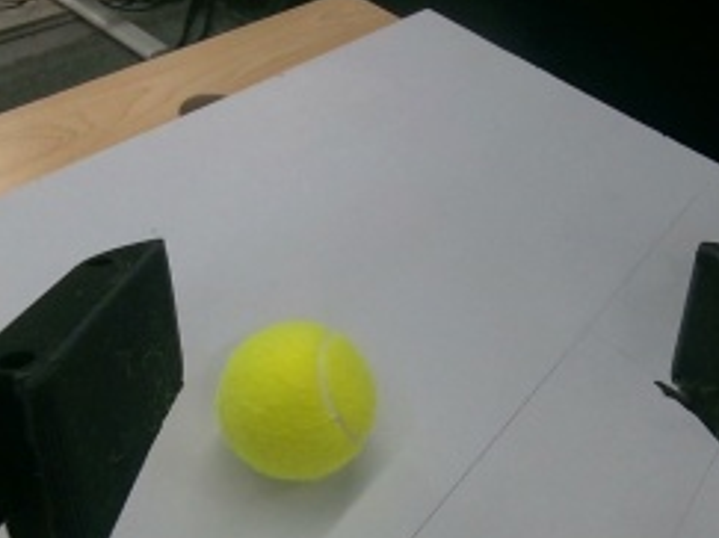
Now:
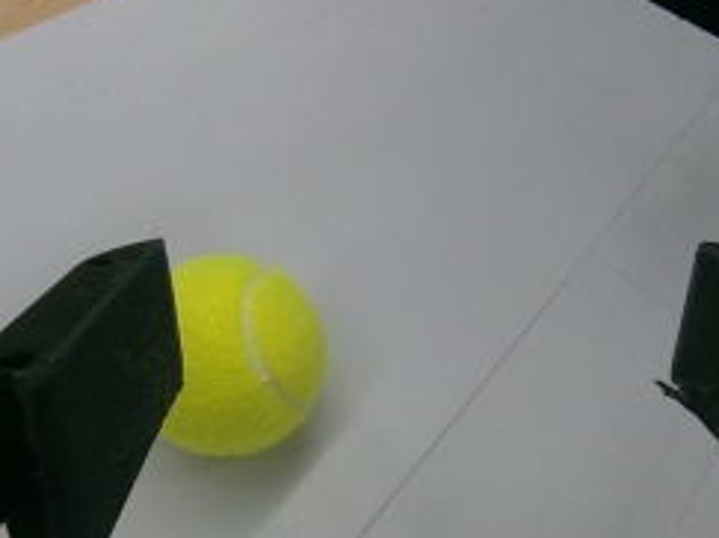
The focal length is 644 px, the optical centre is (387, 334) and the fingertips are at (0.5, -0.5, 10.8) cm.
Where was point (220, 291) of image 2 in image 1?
[299, 348]
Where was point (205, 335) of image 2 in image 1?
[288, 379]
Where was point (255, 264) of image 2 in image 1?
[325, 329]
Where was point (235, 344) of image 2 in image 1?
[310, 388]
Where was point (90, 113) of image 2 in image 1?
[174, 209]
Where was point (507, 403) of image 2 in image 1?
[523, 446]
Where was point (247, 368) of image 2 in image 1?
[319, 406]
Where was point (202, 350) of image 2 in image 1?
[287, 391]
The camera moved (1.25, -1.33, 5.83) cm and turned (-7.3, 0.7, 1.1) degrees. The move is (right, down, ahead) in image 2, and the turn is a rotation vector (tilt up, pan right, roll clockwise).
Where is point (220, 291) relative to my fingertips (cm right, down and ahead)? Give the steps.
In image 1: (299, 348)
Lens distortion: small
Corrected for the turn = (299, 348) rotated by (7.3, -0.7, -1.1) degrees = (290, 267)
Parallax in x = 290 - 220 = 70 px
Pixels from centre = 290 - 387 = -97 px
Depth = (focal length * move right - pixels from centre * move ahead) / parallax = (644 * 1.25 - (-97) * 5.83) / 70 = (805 - (-565.51)) / 70 = 1370.51 / 70 = 19.6 cm
Right of the camera = (x - centre x) * depth / focal length = (220 - 387) * 19.6 / 644 = -5.1 cm
Down from the camera = (y - centre y) * depth / focal length = (291 - 334) * 19.6 / 644 = -1.3 cm
Offset = (right, down, depth) - fingertips = (-5.1, -1.3, 19.6) - (0.5, -0.5, 10.8) = (-5.6, -0.8, 8.8) cm
Would the fingertips close on that exact spot? no
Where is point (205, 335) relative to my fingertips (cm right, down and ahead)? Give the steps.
In image 1: (288, 379)
Lens distortion: small
Corrected for the turn = (288, 379) rotated by (7.3, -0.7, -1.1) degrees = (280, 299)
Parallax in x = 280 - 205 = 75 px
Pixels from centre = 280 - 387 = -107 px
Depth = (focal length * move right - pixels from centre * move ahead) / parallax = (644 * 1.25 - (-107) * 5.83) / 75 = (805 - (-623.81)) / 75 = 1428.81 / 75 = 19.1 cm
Right of the camera = (x - centre x) * depth / focal length = (205 - 387) * 19.1 / 644 = -5.4 cm
Down from the camera = (y - centre y) * depth / focal length = (335 - 334) * 19.1 / 644 = 0.0 cm
Offset = (right, down, depth) - fingertips = (-5.4, 0.0, 19.1) - (0.5, -0.5, 10.8) = (-5.9, 0.5, 8.3) cm
Would the fingertips close on that exact spot? no
